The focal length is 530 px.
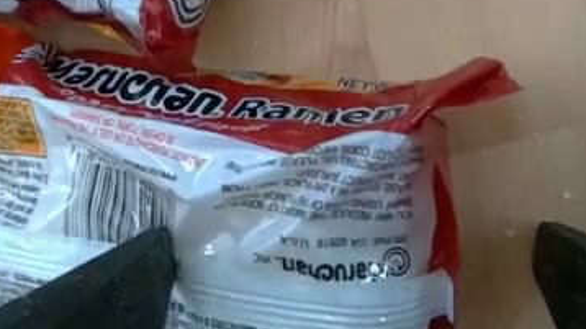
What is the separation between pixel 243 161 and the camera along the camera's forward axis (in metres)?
0.100

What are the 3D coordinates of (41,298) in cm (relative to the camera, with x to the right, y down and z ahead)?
(-3.6, 1.9, 7.6)

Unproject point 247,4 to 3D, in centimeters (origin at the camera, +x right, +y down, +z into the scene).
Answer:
(-1.1, -4.1, 13.7)

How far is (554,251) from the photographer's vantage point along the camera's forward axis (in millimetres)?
103

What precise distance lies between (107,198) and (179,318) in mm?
30

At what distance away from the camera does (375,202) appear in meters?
0.094

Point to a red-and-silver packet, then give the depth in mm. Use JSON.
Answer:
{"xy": [275, 231], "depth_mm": 98}

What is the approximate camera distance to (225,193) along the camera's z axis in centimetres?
10.1

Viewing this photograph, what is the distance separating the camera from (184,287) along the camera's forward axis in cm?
10.7

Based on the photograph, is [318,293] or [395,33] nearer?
[318,293]

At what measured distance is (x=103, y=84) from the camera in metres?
0.125

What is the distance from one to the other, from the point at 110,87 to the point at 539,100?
94 millimetres

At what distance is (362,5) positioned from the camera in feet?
0.406

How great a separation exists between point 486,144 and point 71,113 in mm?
92

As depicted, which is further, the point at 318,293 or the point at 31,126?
the point at 31,126

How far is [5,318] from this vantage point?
7.0 cm

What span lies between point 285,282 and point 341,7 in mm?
67
